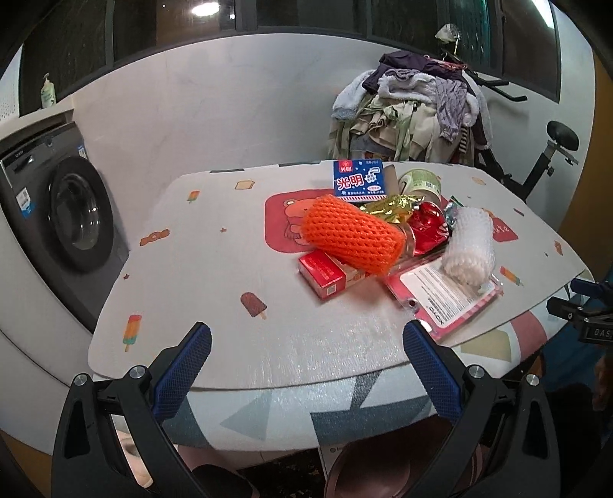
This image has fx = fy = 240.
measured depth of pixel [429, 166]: 58.1cm
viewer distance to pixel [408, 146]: 77.4cm
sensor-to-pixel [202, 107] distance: 86.0cm
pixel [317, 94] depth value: 101.7cm
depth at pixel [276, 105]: 99.1cm
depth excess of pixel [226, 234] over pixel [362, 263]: 11.3cm
